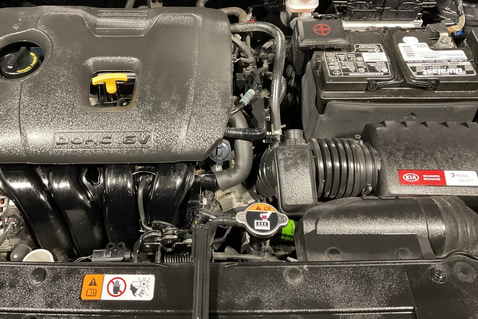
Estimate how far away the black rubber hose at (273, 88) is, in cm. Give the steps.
Edges: (235, 23), (279, 136)
True size ≈ 21.3 cm
Size in pixels = √((279 - 235)² + (136 - 23)²) = 121 px
Focal length ≈ 460 px
Distance = focal length · true size / size in pixels = 460 · 21.3 / 121 = 81.0 cm
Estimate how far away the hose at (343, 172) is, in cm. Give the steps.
Edges: (315, 167), (380, 167)
True size ≈ 9.7 cm
Size in pixels = 380 - 315 = 65 px
Distance = focal length · true size / size in pixels = 460 · 9.7 / 65 = 68.6 cm
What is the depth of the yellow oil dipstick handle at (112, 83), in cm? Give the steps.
Edges: (91, 80), (128, 79)
True size ≈ 6.1 cm
Size in pixels = √((128 - 91)² + (80 - 79)²) = 37 px
Distance = focal length · true size / size in pixels = 460 · 6.1 / 37 = 75.8 cm
